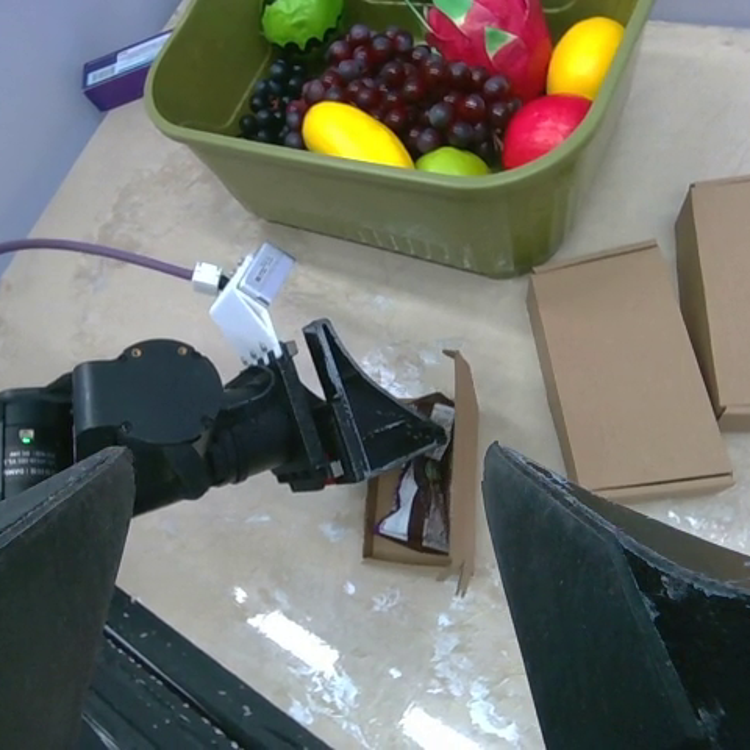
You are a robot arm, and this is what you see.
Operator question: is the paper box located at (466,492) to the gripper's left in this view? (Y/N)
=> N
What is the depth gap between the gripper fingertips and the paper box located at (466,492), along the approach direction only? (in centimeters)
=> 14.1 cm
